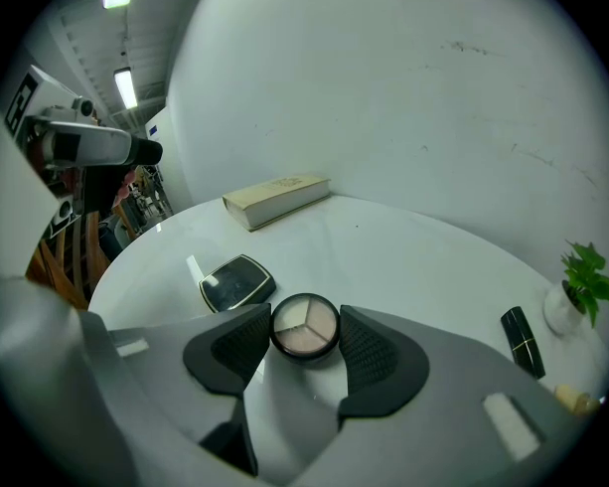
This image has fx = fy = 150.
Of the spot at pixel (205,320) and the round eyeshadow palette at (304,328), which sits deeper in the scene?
The round eyeshadow palette at (304,328).
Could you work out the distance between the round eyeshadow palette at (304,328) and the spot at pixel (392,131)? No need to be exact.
About 0.33 m.
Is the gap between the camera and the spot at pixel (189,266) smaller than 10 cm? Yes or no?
No.
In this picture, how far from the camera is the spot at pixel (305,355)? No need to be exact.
About 0.09 m.
